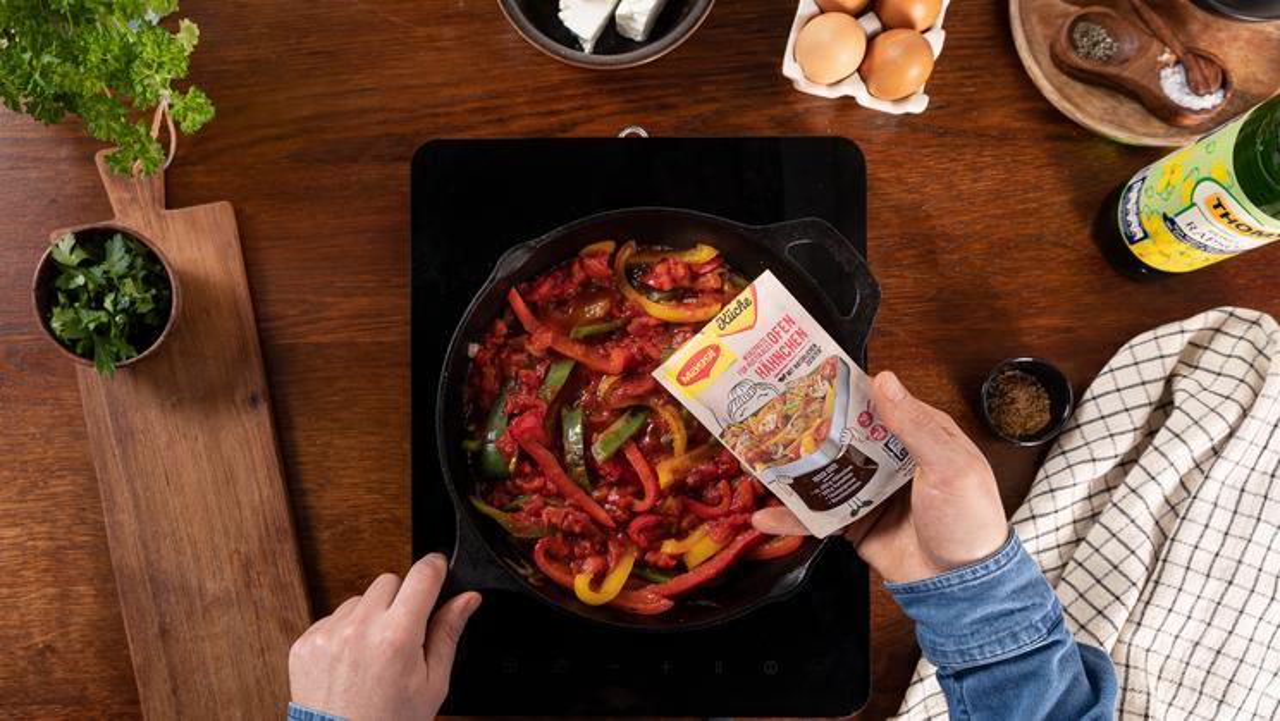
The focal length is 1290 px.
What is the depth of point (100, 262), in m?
0.823
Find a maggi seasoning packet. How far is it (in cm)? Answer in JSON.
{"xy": [788, 406], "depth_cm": 81.6}
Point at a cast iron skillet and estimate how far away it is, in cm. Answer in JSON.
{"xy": [749, 253], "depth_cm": 85.2}
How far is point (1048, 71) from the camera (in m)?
0.875
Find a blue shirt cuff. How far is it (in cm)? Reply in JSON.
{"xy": [981, 610], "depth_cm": 75.7}
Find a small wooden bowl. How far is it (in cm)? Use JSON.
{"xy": [50, 274], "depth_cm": 81.4}
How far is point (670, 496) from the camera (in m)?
0.847
